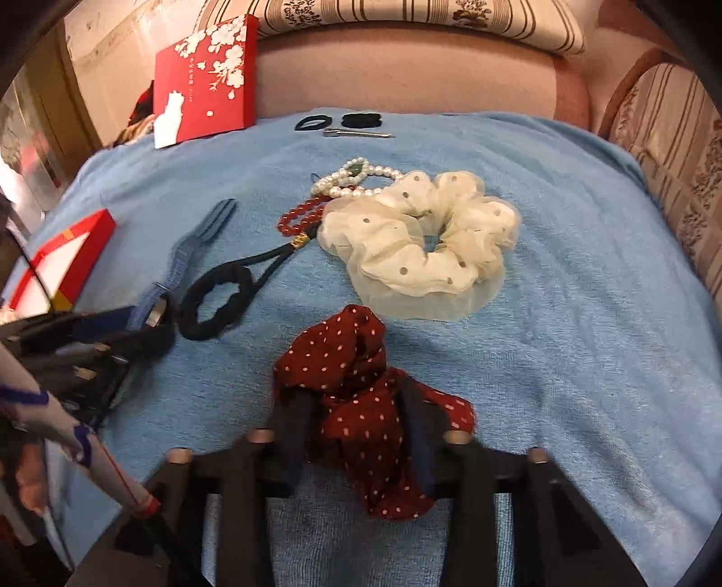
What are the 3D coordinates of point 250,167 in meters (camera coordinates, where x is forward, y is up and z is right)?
(0.251, 0.154, -0.112)

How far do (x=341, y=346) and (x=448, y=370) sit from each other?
0.06 metres

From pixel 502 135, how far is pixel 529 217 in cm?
20.3

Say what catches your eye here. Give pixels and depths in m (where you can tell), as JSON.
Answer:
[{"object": "black clip", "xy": [361, 120], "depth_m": 0.298}, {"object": "dark red dotted scrunchie", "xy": [357, 387], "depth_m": 0.105}, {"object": "pearl bracelet", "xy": [357, 181]}, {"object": "red box lid", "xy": [205, 79]}, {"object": "cream scrunchie", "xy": [419, 244], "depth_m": 0.154}, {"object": "black hair tie", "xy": [216, 300]}]

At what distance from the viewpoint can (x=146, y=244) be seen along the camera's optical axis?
20.5 cm

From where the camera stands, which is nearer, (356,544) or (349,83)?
(356,544)

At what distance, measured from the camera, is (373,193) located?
19.8 cm

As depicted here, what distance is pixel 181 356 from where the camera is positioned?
14.2 cm

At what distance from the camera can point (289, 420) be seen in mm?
84

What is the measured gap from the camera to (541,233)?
16.9 cm

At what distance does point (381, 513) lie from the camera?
0.275ft

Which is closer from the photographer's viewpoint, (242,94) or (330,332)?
(330,332)

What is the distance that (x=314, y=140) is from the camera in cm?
27.0

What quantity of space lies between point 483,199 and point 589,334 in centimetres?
11.1

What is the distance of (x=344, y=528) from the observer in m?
0.09

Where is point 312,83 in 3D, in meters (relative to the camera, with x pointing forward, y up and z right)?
(0.367, 0.409, -0.077)

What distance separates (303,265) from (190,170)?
0.26m
